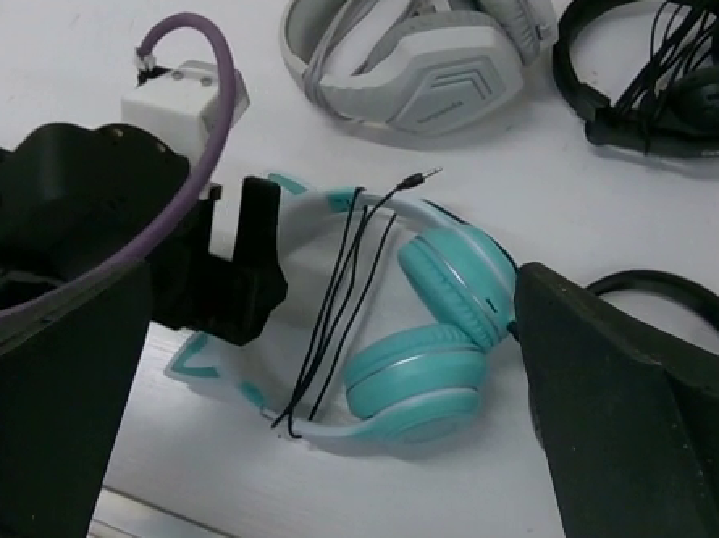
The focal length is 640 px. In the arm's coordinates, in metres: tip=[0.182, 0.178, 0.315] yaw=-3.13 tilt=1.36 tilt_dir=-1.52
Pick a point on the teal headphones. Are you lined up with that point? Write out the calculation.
Teal headphones: at (430, 330)
Going straight down, the gripper lands at: (417, 423)
Gap right in the picture ≈ 0.011 m
Gap up in the picture ≈ 0.052 m
Picture right, in the arm's axes = (cos(yaw), sin(yaw)) = (cos(-3.13), sin(-3.13)) = (-1.000, -0.012)
Picture up, in the arm's axes = (-sin(yaw), cos(yaw)) = (0.012, -1.000)
Move = gap right * picture right + gap up * picture up = 0.011 * (-1.000, -0.012) + 0.052 * (0.012, -1.000) = (-0.010, -0.052) m
New position = tip + move = (0.182, 0.178) + (-0.010, -0.052) = (0.172, 0.126) m
Distance to move = sqrt((-0.010)^2 + (-0.052)^2) = 0.053 m
Lined up (within 0.02 m)? 0.053 >= 0.02, so no
